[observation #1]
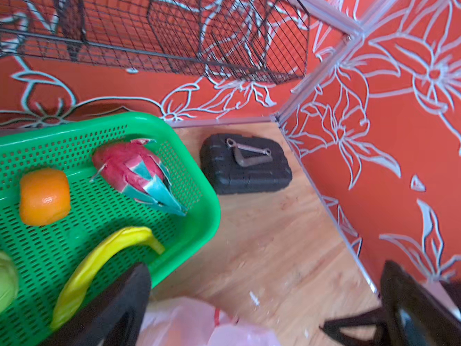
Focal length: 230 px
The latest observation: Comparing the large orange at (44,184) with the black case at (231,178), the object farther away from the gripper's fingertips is the black case.
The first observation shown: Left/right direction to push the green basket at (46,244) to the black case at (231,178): right.
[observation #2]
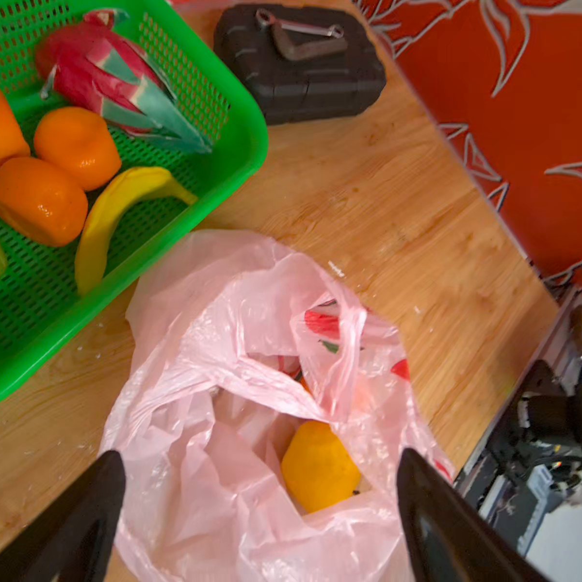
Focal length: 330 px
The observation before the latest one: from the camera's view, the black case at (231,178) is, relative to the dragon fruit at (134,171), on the right.
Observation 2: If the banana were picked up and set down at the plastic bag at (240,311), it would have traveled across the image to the right.
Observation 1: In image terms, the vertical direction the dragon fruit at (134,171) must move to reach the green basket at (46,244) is down.
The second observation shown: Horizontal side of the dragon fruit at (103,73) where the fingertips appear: right
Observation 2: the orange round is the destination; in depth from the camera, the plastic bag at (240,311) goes farther
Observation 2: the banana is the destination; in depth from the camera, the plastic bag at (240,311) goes farther
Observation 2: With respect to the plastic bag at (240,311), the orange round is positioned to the left in the frame.
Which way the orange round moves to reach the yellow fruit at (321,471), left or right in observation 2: right.
